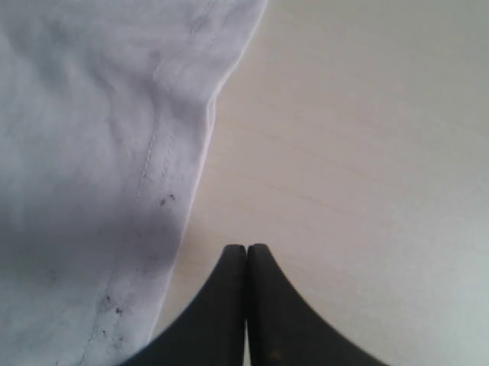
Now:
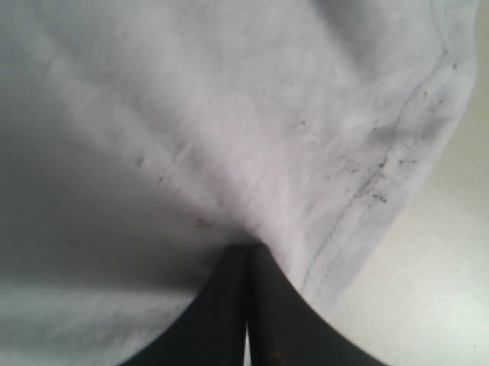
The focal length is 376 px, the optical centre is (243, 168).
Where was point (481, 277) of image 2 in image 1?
[453, 340]
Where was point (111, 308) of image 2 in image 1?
out of view
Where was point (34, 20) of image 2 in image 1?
out of view
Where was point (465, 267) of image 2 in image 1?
[428, 334]
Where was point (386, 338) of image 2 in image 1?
out of view
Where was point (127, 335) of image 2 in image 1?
out of view
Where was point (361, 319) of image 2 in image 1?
out of view
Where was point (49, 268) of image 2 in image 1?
out of view
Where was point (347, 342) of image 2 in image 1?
on the gripper
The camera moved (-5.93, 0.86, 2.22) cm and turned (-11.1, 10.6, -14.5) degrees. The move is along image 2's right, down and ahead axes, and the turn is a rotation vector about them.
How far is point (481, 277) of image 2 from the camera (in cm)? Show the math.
In image 1: (453, 340)
Lens distortion: small
Without the rotation = (453, 340) rotated by (11.1, -10.6, 14.5) degrees = (326, 282)
Parallax in x = 326 - 481 = -155 px
Pixels from centre = 326 - 243 = 83 px
Depth = (focal length * move right - pixels from centre * move ahead) / parallax = (376 * (-5.93) - 83 * 2.22) / (-155) = (-2229.68 - 184.26) / (-155) = -2413.94 / (-155) = 15.6 cm
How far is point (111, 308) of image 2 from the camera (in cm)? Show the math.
In image 1: out of view, so can't triangulate
Depth by eye: about 10.7 cm
